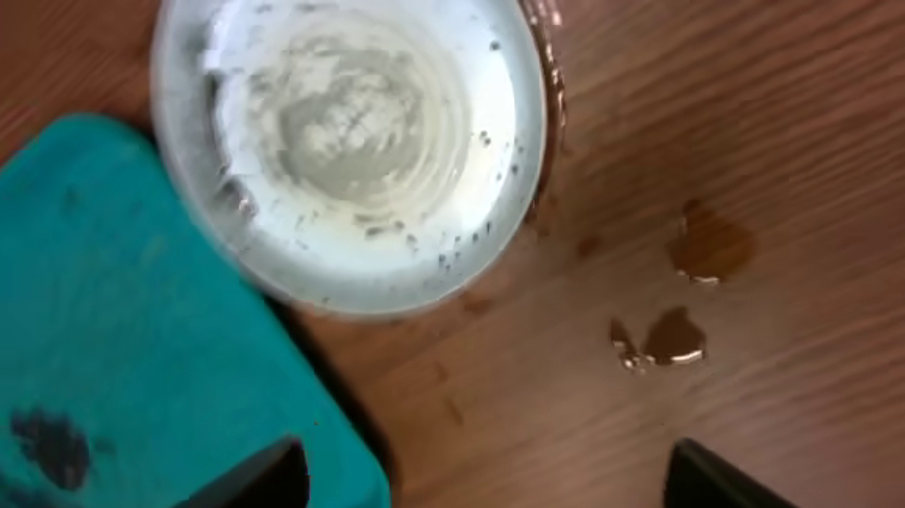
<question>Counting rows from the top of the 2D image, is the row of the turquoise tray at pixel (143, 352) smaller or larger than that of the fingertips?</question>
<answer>Smaller</answer>
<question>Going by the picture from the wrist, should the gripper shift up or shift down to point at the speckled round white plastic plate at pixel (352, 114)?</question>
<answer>Up</answer>
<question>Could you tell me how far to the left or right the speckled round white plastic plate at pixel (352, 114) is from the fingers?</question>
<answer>Left by 0.064 m</answer>
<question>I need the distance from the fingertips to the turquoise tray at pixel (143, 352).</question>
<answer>About 0.317 m</answer>
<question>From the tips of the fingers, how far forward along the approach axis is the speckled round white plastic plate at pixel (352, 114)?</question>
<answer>About 0.178 m</answer>
